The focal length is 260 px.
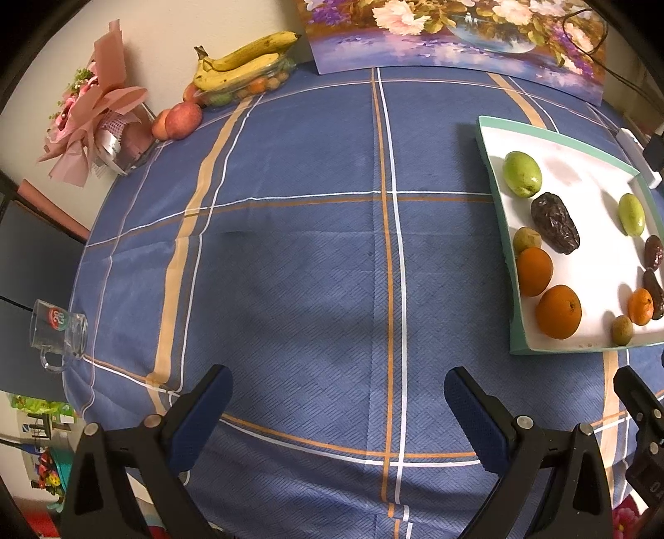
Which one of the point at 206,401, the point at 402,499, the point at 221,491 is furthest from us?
the point at 221,491

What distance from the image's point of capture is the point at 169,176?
1.032 feet

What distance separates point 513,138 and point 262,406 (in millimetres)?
363

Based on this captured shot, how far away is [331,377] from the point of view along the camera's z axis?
6.90 inches

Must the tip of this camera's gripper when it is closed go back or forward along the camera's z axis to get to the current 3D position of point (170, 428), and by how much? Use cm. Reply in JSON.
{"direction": "back", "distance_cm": 7.3}

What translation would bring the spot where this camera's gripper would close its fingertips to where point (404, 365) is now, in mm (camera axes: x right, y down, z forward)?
(48, 16, 36)

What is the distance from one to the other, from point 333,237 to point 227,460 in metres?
0.212

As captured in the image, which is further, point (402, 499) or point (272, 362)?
point (272, 362)

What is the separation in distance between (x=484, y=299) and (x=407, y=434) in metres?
0.112

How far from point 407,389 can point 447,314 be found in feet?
0.198

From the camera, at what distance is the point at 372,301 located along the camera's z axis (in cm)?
18.6

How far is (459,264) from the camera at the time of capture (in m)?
0.180

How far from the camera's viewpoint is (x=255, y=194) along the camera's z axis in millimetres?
247

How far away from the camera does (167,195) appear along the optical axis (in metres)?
0.296

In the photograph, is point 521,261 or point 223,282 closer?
point 521,261

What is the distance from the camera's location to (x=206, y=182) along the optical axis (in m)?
0.278

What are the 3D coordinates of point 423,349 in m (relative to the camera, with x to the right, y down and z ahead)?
(0.061, 0.041, 0.167)

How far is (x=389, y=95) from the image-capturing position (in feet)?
0.839

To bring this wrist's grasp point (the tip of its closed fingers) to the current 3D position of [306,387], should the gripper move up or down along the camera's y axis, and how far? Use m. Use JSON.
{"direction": "down", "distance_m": 0.036}

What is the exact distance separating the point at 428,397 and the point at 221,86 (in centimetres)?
52.2

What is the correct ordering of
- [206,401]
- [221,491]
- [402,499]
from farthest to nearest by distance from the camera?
[221,491] > [402,499] > [206,401]

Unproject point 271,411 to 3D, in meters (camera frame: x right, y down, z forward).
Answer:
(-0.049, 0.092, 0.176)

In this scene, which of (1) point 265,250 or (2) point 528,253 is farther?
(1) point 265,250

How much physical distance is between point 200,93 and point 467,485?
637 mm

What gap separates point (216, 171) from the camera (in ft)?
0.916

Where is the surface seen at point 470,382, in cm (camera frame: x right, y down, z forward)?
(5.3, 3.6, 8.5)

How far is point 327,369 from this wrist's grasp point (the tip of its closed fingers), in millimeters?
52
